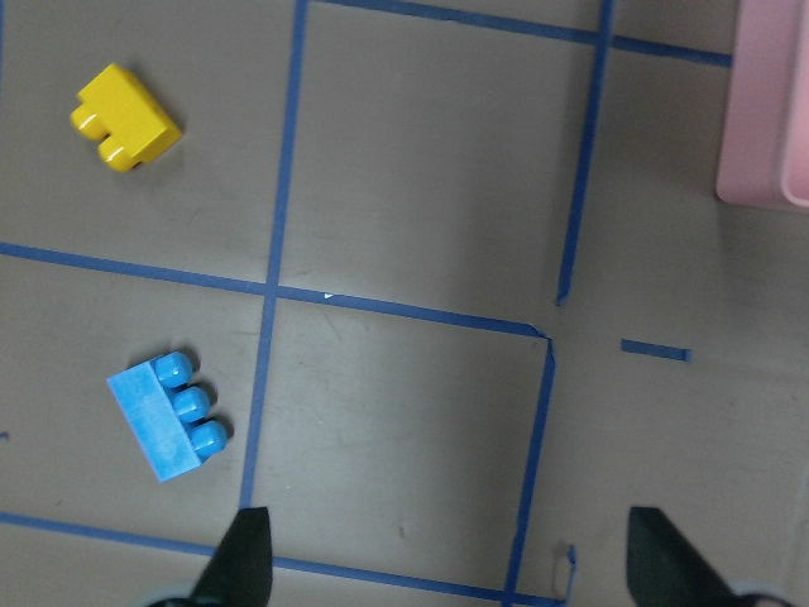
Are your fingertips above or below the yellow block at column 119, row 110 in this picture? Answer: Below.
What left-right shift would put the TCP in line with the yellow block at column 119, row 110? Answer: Left by 0.23 m.
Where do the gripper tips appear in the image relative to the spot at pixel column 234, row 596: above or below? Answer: Above.
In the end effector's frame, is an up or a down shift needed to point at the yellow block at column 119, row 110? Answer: Up.
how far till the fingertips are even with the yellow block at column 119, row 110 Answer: 0.29 m.
